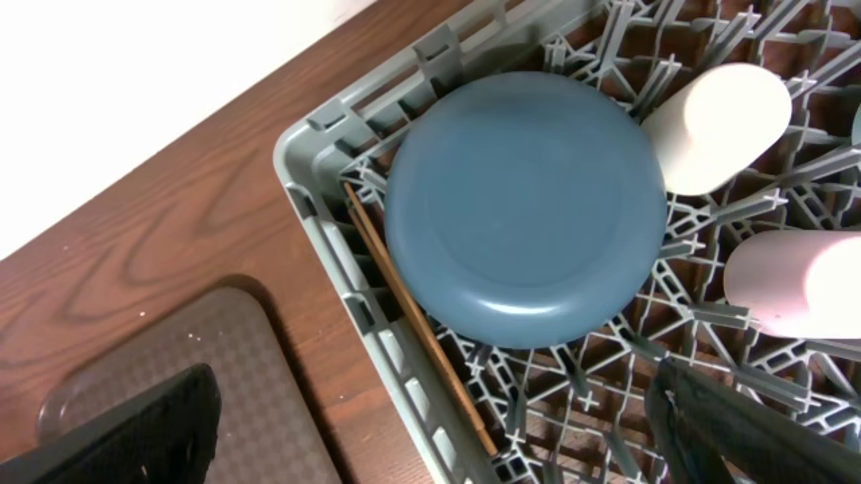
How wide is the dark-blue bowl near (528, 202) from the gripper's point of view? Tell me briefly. It measures about 17.8 cm.
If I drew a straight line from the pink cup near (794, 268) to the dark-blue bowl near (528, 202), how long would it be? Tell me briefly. It comes to 15.6 cm.
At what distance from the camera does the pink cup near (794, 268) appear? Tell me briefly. That's 25.0 cm.
